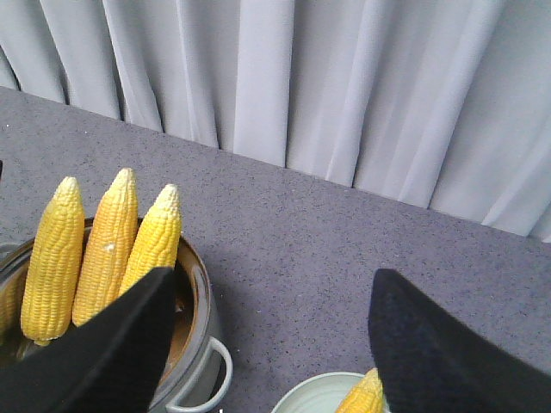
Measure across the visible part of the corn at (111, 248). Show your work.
Physical size ≈ 4.3 cm
Edges: (88, 242), (129, 254)
Size in pixels = √((129 − 88)² + (254 − 242)²) = 43 px
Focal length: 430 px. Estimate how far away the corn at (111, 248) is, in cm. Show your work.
Distance = focal length × physical size ÷ size in pixels = 430 × 4.3 ÷ 43 = 43.0 cm
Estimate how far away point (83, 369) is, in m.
0.07
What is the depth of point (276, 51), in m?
0.60
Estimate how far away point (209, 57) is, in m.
0.67
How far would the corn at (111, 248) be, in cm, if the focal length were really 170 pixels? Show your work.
Distance = focal length × physical size ÷ size in pixels = 170 × 4.3 ÷ 43 = 17.0 cm
